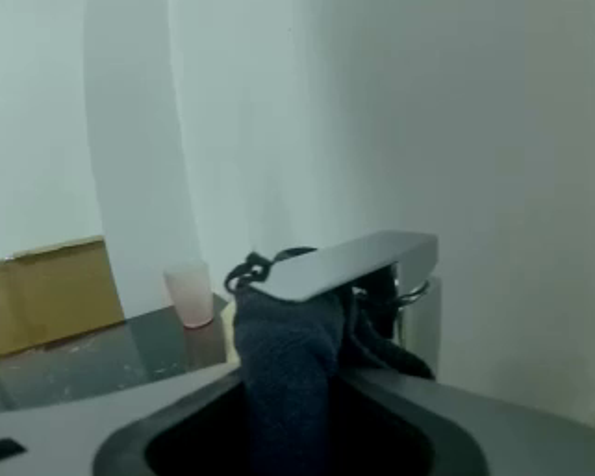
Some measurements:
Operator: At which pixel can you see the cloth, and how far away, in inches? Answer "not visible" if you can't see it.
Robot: (288, 326), 3.4 inches
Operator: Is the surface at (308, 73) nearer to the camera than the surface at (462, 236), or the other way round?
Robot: surface at (462, 236)
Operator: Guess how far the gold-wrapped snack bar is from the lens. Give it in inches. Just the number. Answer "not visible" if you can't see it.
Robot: not visible
